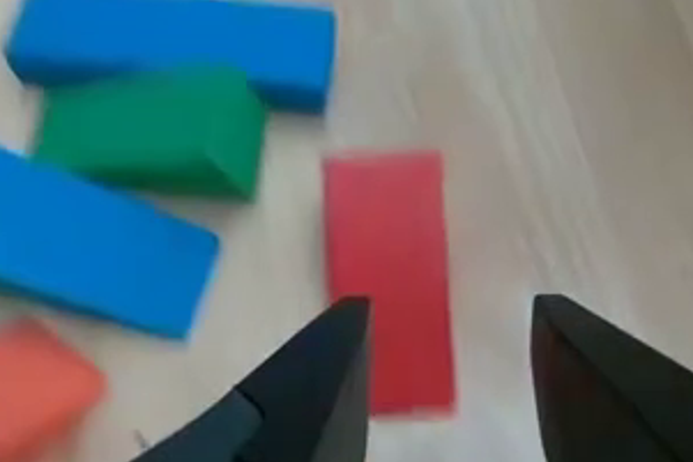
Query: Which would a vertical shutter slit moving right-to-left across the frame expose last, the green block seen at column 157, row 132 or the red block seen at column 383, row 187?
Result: The green block
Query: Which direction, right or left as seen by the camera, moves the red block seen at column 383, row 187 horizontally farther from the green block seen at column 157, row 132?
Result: Right
